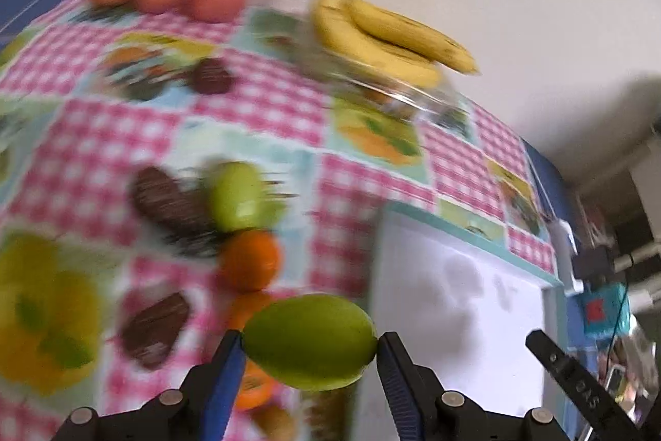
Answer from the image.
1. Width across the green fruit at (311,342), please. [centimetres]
5 centimetres
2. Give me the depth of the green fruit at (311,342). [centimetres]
10 centimetres
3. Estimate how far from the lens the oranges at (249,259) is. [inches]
7 inches
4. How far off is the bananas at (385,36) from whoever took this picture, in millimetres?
271 millimetres
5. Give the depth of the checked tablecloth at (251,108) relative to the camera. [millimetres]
253 millimetres
